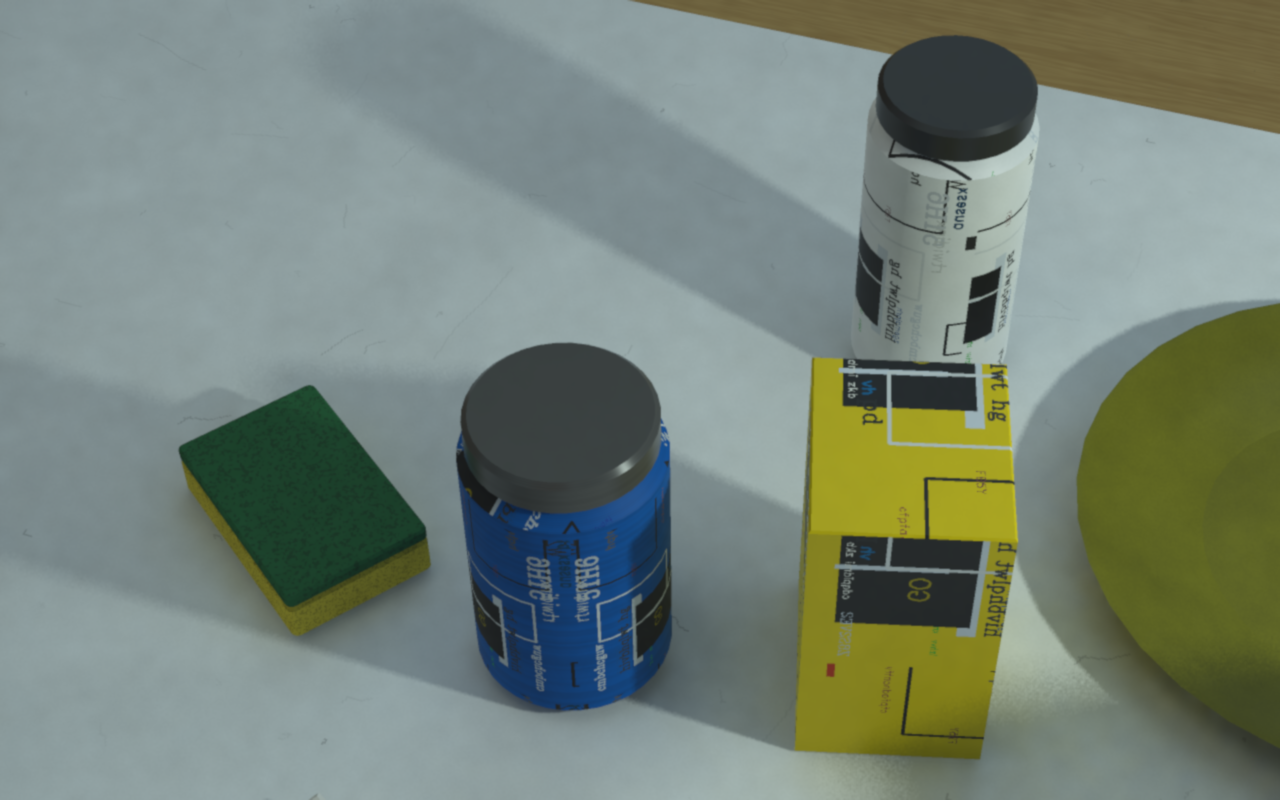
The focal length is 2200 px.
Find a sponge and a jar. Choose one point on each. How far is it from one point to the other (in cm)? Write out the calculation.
Sponge: at (305, 509), depth ≈ 82.8 cm
Jar: at (944, 202), depth ≈ 81.0 cm
Gap across the image ≈ 26.4 cm
Depth gap = 82.8 - 81.0 = 1.8 cm
Distance = √(gap across the image² + depth gap²) = √(26.4² + 1.8²) = 26.5 cm
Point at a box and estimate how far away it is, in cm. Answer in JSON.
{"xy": [903, 556], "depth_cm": 69.5}
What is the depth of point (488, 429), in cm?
71.7
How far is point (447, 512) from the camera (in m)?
0.858
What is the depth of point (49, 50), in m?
1.057
